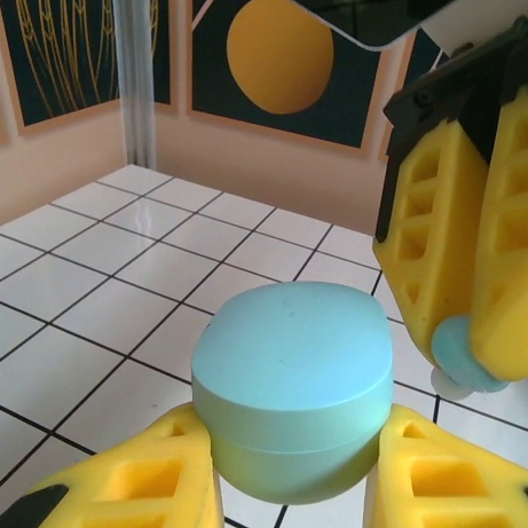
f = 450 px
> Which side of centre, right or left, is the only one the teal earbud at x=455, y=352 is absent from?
left
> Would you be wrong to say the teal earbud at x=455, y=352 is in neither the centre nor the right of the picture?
yes
